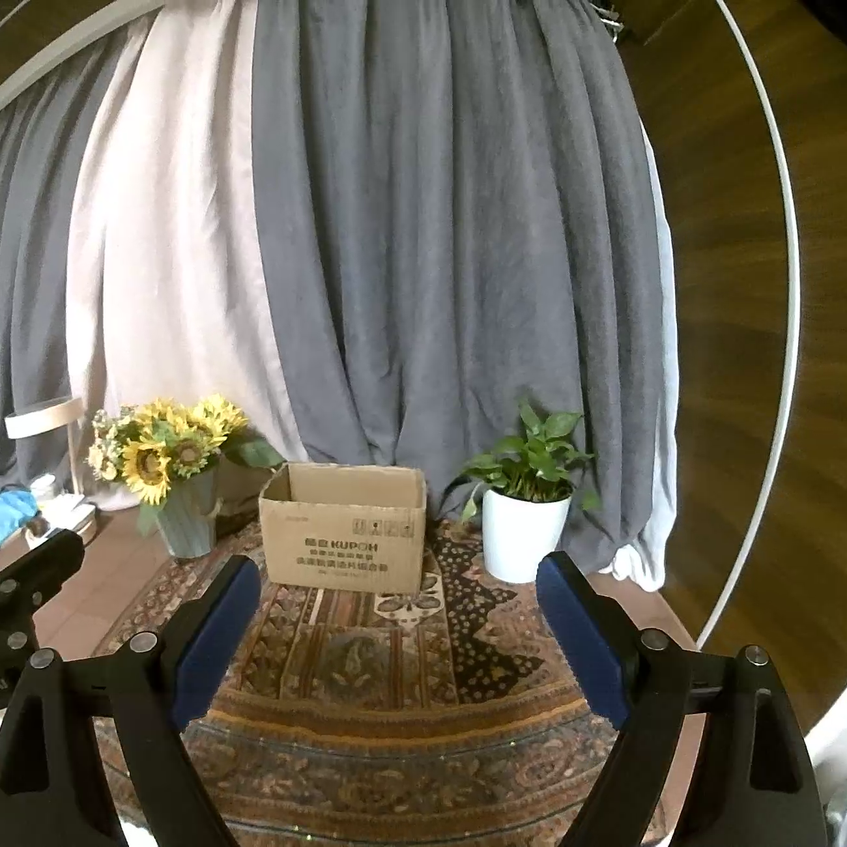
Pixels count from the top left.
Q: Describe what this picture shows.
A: Two dark gripper fingers with blue pads reach over a patterned rug, where a vase of sunflowers, an open cardboard box and a leafy plant in a white pot stand before grey and pale pink curtains.
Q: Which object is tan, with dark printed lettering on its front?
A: an open cardboard box
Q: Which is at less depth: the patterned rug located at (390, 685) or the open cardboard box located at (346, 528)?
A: the patterned rug
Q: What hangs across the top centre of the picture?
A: grey curtains
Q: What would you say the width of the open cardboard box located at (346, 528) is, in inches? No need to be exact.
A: roughly 9 in
